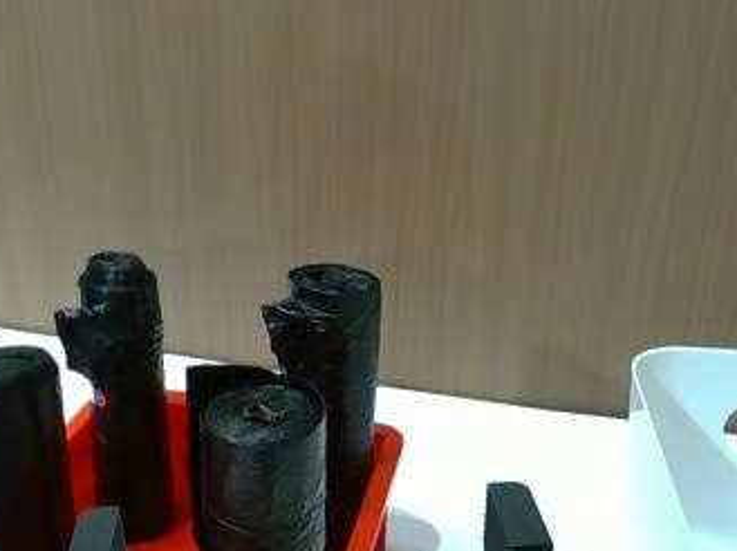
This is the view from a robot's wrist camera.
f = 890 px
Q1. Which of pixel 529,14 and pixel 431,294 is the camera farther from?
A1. pixel 431,294

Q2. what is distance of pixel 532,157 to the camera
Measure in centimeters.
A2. 57.3

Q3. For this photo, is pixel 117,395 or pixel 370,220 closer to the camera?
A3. pixel 117,395

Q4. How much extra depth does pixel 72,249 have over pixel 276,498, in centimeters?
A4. 38.1

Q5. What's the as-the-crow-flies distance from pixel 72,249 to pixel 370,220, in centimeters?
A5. 24.6

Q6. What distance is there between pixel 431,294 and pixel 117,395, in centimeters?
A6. 25.4

